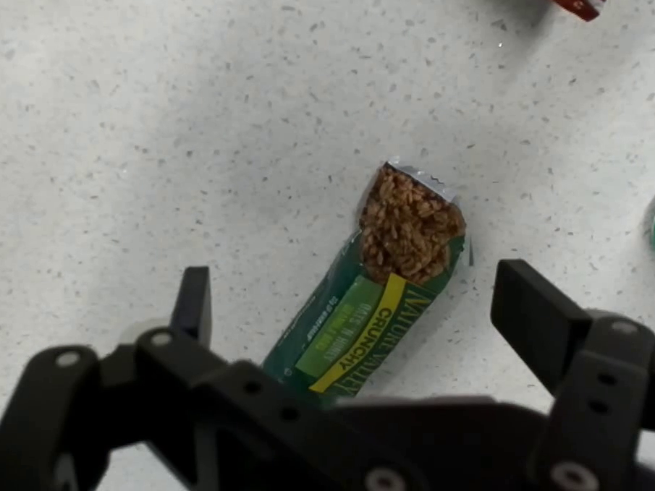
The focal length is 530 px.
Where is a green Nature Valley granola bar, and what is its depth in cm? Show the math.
Position in the image: (389, 275)
Endpoints: (331, 265), (418, 317)
Span in pixels = √((418 − 331)² + (317 − 265)²) = 101 px
Physical span ≈ 4.2 cm
Distance from the camera = focal length × physical span ÷ span in pixels = 530 × 4.2 ÷ 101 = 22.0 cm
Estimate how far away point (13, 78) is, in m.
0.193
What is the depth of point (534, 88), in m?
0.205
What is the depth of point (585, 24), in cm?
19.6
